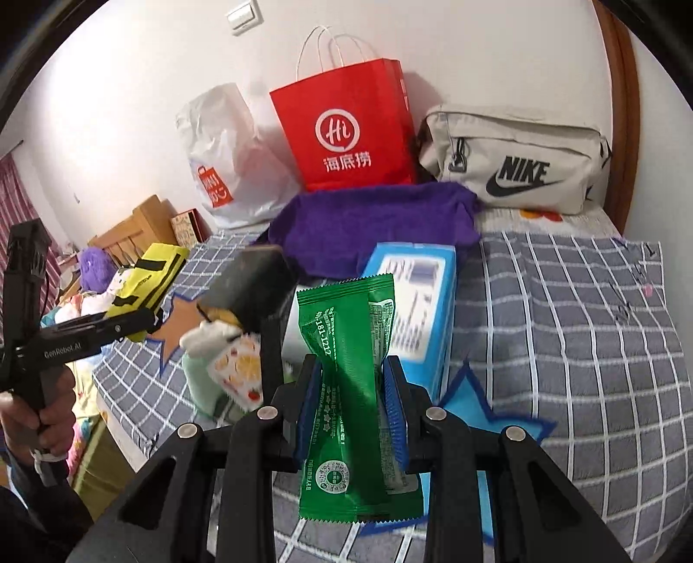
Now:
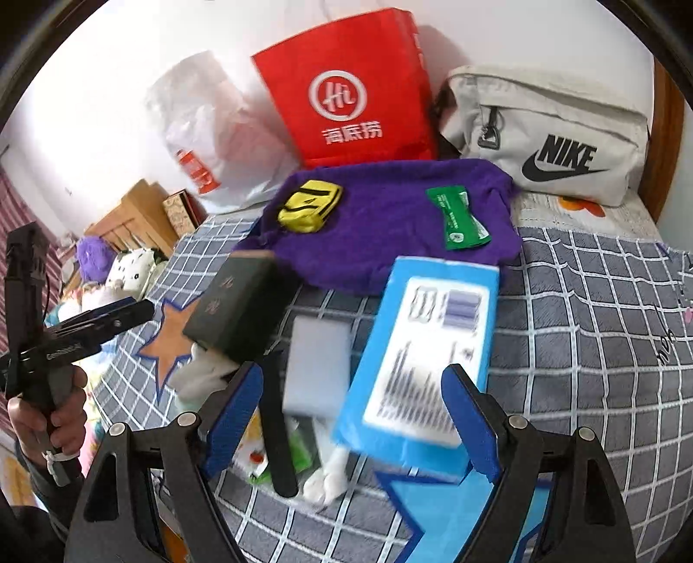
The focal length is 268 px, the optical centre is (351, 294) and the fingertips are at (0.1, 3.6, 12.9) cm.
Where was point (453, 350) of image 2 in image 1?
[416, 296]
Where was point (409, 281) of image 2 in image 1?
[385, 256]
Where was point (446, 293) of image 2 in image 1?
[412, 262]
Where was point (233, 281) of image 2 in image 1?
[246, 266]
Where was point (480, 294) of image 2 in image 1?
[437, 262]
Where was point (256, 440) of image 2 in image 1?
[256, 381]
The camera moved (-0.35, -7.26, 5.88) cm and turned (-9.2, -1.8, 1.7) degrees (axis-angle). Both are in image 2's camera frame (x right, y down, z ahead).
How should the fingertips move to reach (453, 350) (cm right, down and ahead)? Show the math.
Match in image 1: (416, 296)
Lens distortion: small
With the camera's turn undone = (416, 296) rotated by (9.2, 1.8, -1.7) degrees = (425, 250)
Disparity in y = 250 - 350 = -100 px
Pixels from centre = 250 - 294 = -44 px
Depth = (focal length * move down - pixels from centre * move ahead) / disparity = (268 * (-7.26) - (-44) * 5.88) / (-100) = (-1945.68 - (-258.72)) / (-100) = -1686.96 / (-100) = 16.9 cm
Right of the camera ≈ 6.9 cm
Down from the camera ≈ 3.7 cm
From the fingertips = (right, down, depth) - fingertips = (6.9, 3.7, 16.9) - (0.1, 3.6, 12.9) = (6.8, 0.1, 4.0) cm
Between the fingers? no
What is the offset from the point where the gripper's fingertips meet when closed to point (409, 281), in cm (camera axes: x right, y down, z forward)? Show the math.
Match in image 1: (385, 256)
Lens distortion: small
With the camera's turn undone = (385, 256) rotated by (9.2, 1.8, -1.7) degrees = (393, 209)
Disparity in y = 209 - 281 = -72 px
Pixels from centre = 209 - 294 = -85 px
Depth = (focal length * move down - pixels from centre * move ahead) / disparity = (268 * (-7.26) - (-85) * 5.88) / (-72) = (-1945.68 - (-499.8)) / (-72) = -1445.88 / (-72) = 20.1 cm
Right of the camera = (x - centre x) * depth / focal length = (409 - 351) * 20.1 / 268 = 4.4 cm
Down from the camera = (y - centre y) * depth / focal length = (281 - 294) * 20.1 / 268 = -1.0 cm
From the fingertips = (right, down, depth) - fingertips = (4.4, -1.0, 20.1) - (0.1, 3.6, 12.9) = (4.3, -4.6, 7.2) cm
Between the fingers? no
